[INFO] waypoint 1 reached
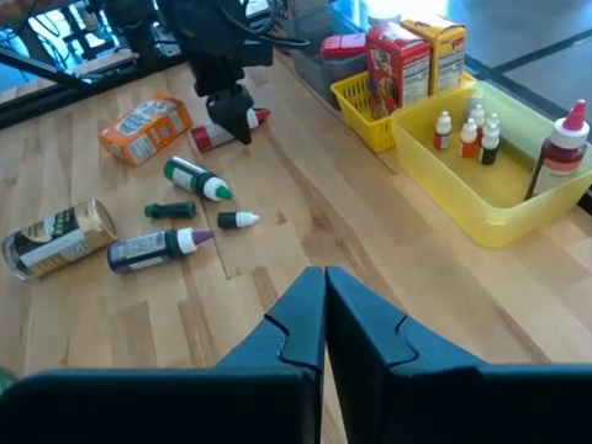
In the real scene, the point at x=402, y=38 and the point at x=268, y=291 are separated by 314 mm, point to point.
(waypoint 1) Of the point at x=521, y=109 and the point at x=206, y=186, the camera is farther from the point at x=206, y=186.
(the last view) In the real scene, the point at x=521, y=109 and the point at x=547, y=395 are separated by 467 mm, point to point.
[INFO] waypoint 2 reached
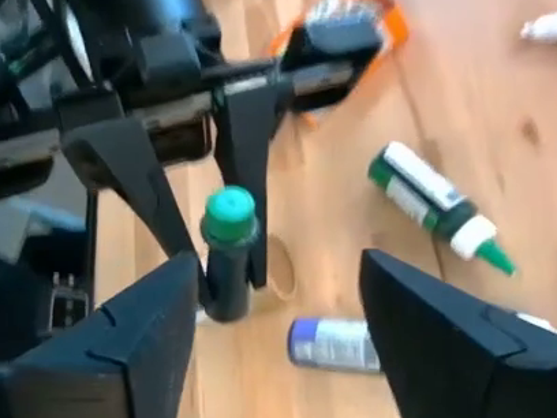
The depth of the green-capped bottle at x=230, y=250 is 143 mm.
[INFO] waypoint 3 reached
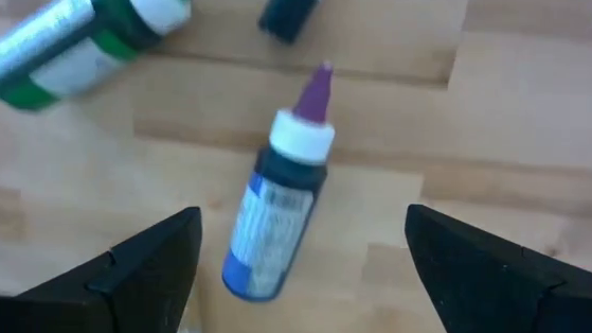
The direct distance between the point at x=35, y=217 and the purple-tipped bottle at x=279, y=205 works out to 176 mm.
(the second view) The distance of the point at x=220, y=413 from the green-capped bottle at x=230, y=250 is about 283 mm.
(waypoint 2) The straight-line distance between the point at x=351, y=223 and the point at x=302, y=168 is 72 mm.
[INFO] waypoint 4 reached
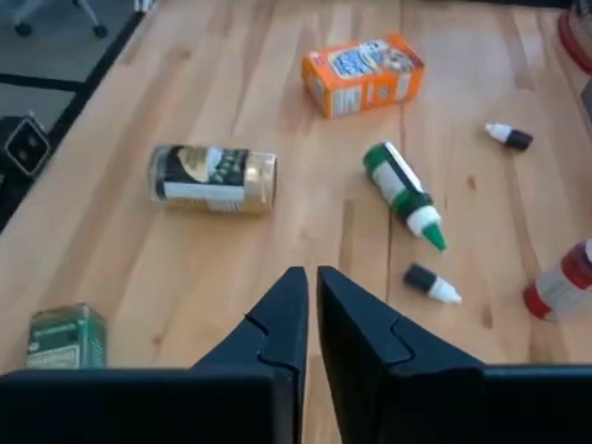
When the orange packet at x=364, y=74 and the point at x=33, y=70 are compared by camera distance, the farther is the point at x=33, y=70.
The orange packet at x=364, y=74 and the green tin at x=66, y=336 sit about 378 mm from each other.
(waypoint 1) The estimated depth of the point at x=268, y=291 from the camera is 407 mm.
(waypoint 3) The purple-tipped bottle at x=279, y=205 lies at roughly 155 mm from the camera.
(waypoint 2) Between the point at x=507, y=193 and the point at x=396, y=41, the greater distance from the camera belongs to the point at x=396, y=41.
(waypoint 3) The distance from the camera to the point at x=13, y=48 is 142 mm.
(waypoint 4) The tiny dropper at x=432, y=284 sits 334 mm from the camera.
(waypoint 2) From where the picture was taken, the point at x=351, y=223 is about 368 mm away.
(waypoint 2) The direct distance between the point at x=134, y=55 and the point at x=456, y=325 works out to 141 mm.
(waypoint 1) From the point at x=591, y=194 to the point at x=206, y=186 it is 414 mm.
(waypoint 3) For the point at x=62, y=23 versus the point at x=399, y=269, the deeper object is the point at x=399, y=269.
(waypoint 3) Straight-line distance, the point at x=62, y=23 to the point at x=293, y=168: 115 mm.
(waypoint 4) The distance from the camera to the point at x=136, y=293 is 337 mm.
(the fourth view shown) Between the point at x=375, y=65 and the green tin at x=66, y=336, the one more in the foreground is the green tin at x=66, y=336.
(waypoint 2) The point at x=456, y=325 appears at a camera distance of 71 mm.
